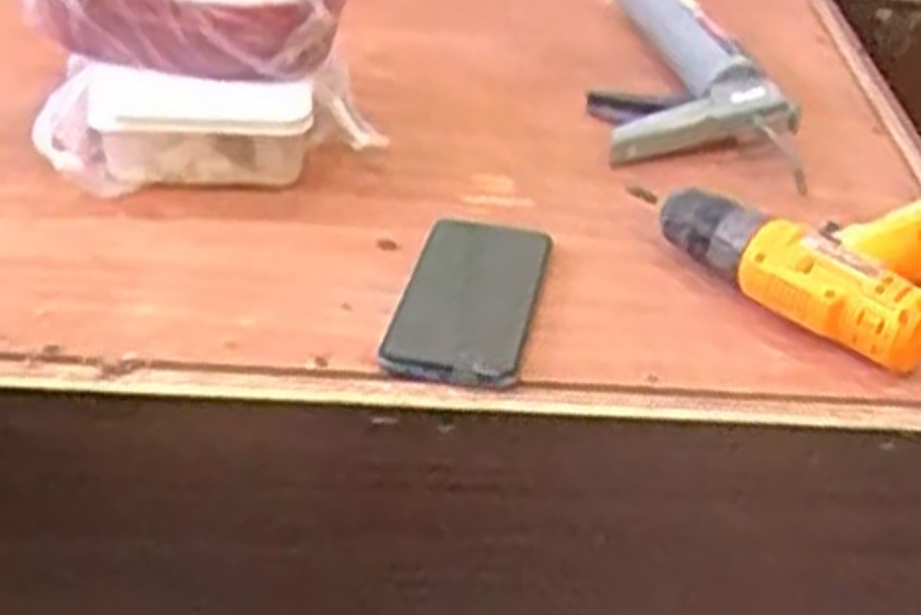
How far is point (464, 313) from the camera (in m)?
0.739
